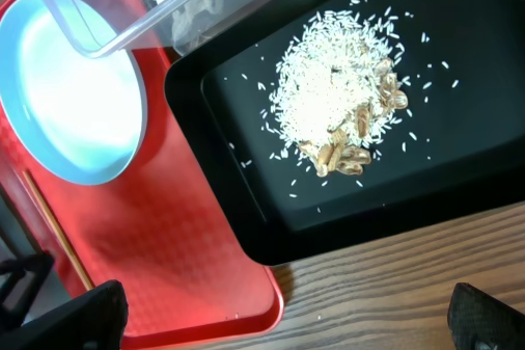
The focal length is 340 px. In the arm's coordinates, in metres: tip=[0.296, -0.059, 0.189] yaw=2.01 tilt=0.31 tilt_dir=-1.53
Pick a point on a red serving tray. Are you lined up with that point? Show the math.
Red serving tray: at (143, 222)
Spot straight below the gripper: (355, 147)
Offset right in the image ≈ -0.229 m
Offset up in the image ≈ -0.104 m
Image right, in the arm's axes = (cos(yaw), sin(yaw)) = (cos(2.01), sin(2.01)) = (-0.425, 0.905)
Image up, in the arm's axes = (-sin(yaw), cos(yaw)) = (-0.905, -0.425)
Move = offset right × image right + offset up × image up = -0.229 × (-0.425, 0.905) + (-0.104) × (-0.905, -0.425) = (0.191, -0.163) m
Goal = tip + move = (0.296, -0.059) + (0.191, -0.163) = (0.487, -0.222) m
Distance to move = √(0.191² + (-0.163)²) = 0.251 m
Lined up (within 0.02 m)? 0.251 ≥ 0.02, so no
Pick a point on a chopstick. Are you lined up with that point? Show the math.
Chopstick: at (39, 200)
Spot straight below the gripper: (355, 147)
Offset right in the image ≈ -0.385 m
Offset up in the image ≈ -0.097 m
Image right, in the arm's axes = (cos(yaw), sin(yaw)) = (cos(2.01), sin(2.01)) = (-0.425, 0.905)
Image up, in the arm's axes = (-sin(yaw), cos(yaw)) = (-0.905, -0.425)
Move = offset right × image right + offset up × image up = -0.385 × (-0.425, 0.905) + (-0.097) × (-0.905, -0.425) = (0.251, -0.307) m
Goal = tip + move = (0.296, -0.059) + (0.251, -0.307) = (0.547, -0.366) m
Distance to move = √(0.251² + (-0.307)²) = 0.397 m
Lined up (within 0.02 m)? 0.397 ≥ 0.02, so no
